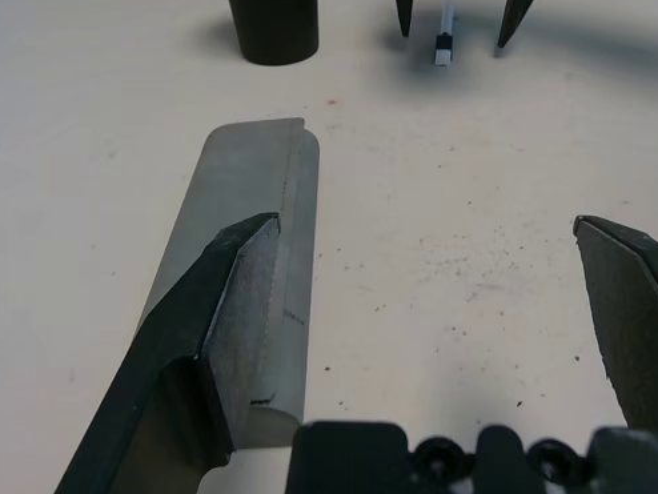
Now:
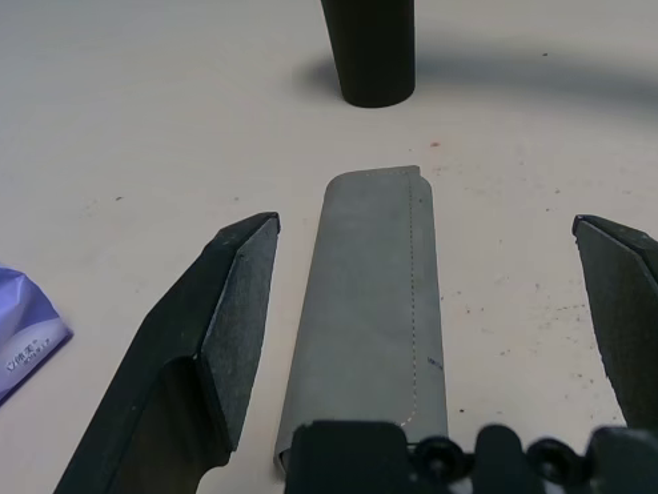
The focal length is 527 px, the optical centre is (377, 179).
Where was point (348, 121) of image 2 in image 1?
[244, 78]
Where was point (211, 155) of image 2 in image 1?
[88, 110]
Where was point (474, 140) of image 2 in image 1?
[373, 98]
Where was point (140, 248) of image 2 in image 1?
out of view
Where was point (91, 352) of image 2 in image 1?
out of view
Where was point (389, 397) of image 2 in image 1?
hidden
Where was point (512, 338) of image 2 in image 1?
[387, 293]
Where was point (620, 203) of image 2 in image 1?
[511, 160]
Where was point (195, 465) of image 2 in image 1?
on the gripper
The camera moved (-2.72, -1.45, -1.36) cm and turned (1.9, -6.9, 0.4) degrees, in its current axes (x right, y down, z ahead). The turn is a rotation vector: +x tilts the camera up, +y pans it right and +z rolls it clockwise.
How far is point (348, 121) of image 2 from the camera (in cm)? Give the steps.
Same point in image 1: (244, 78)
Lens distortion: small
Corrected for the turn = (244, 78) rotated by (-1.9, 6.9, -0.4) degrees = (310, 99)
Parallax in x = 310 - 348 = -38 px
Pixels from centre = 310 - 377 = -67 px
Depth = (focal length * move right - pixels from centre * move ahead) / parallax = (527 * (-2.72) - (-67) * (-1.36)) / (-38) = (-1433.44 - 91.12) / (-38) = -1524.56 / (-38) = 40.1 cm
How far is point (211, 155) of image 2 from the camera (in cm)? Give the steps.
Same point in image 1: (88, 110)
Lens distortion: small
Corrected for the turn = (88, 110) rotated by (-1.9, 6.9, -0.4) degrees = (166, 133)
Parallax in x = 166 - 211 = -45 px
Pixels from centre = 166 - 377 = -211 px
Depth = (focal length * move right - pixels from centre * move ahead) / parallax = (527 * (-2.72) - (-211) * (-1.36)) / (-45) = (-1433.44 - 286.96) / (-45) = -1720.4 / (-45) = 38.2 cm
